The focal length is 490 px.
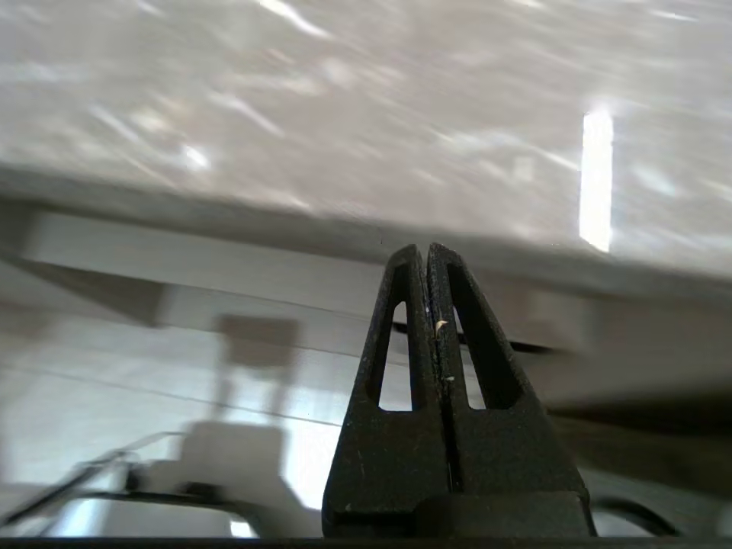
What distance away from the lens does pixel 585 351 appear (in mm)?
593

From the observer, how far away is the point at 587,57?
0.223m

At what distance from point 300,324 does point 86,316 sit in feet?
1.395

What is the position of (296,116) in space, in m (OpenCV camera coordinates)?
(-0.030, -0.068, 0.213)

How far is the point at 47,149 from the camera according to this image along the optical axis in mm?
210

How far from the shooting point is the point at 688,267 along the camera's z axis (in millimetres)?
192

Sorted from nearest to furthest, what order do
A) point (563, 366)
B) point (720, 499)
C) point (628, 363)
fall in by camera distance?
point (720, 499) < point (628, 363) < point (563, 366)

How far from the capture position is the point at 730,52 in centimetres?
22.4

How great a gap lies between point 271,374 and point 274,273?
1.524 ft

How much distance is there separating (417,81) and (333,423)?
89.1 centimetres

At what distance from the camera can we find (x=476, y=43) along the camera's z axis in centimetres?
22.5

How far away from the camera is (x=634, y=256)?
0.635ft

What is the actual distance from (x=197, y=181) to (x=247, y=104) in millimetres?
41

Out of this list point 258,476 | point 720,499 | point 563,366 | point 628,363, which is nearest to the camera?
point 720,499

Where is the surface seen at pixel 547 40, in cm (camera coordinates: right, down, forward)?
(8.4, -10.8, 22.5)

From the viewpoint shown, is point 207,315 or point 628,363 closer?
point 628,363

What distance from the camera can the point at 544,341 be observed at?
615 mm

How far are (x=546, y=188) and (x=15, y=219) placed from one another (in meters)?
0.658

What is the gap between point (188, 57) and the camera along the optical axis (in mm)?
223

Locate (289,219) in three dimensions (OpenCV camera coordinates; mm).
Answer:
(-32, -23, 207)

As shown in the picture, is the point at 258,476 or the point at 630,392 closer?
the point at 630,392

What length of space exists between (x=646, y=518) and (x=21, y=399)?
3.767 feet
